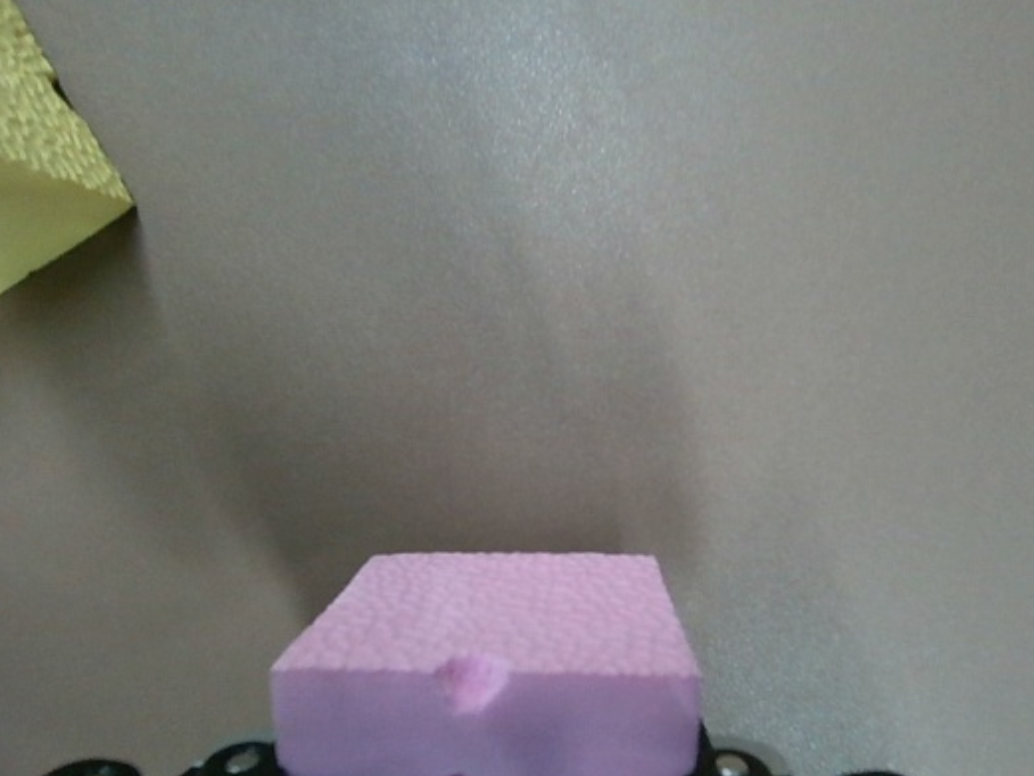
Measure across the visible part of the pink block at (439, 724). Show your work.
Actual size ≈ 5.7 cm
Edge pixels: (276, 724), (697, 724)
Size in the image = 697 − 276 = 421 px
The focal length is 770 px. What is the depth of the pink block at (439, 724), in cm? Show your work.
Distance = focal length × actual size / size in the image = 770 × 5.7 / 421 = 10.4 cm
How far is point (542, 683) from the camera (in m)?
0.104
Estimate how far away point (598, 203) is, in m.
0.171
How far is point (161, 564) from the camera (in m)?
0.183
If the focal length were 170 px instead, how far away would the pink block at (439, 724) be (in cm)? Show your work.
Distance = focal length × actual size / size in the image = 170 × 5.7 / 421 = 2.3 cm
